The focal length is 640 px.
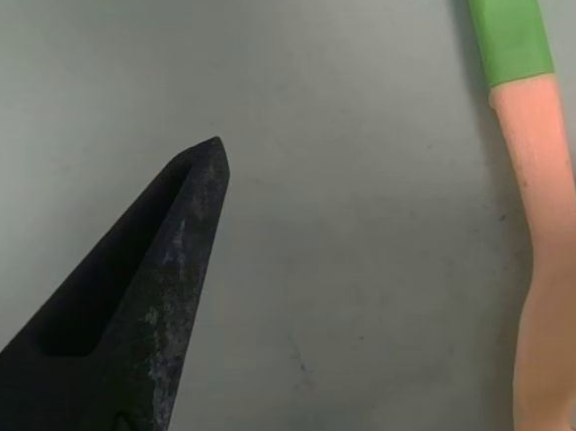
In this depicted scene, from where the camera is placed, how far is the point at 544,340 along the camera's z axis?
127 millimetres

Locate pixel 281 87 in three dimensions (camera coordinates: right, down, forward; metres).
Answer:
(-0.001, -0.030, 0.151)

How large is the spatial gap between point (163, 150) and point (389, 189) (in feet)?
0.178

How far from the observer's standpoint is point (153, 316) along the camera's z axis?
0.303ft

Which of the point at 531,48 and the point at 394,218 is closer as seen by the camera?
the point at 531,48

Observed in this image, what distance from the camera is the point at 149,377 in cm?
9.1

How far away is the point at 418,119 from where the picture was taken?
0.144m

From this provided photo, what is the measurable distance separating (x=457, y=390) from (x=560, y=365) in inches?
1.00

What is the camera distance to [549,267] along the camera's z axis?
0.125 metres

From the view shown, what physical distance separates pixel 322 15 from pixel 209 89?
0.032 meters

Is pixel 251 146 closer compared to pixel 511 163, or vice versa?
pixel 511 163

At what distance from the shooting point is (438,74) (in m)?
0.143

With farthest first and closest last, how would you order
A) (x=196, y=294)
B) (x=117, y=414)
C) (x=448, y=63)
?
(x=448, y=63) > (x=196, y=294) > (x=117, y=414)

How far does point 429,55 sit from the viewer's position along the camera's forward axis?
143mm

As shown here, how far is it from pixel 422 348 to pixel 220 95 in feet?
0.247

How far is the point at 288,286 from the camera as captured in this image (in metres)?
0.151

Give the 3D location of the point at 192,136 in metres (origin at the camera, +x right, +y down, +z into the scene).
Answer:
(-0.021, -0.019, 0.156)

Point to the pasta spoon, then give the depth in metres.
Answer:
[561,287], 0.125 metres
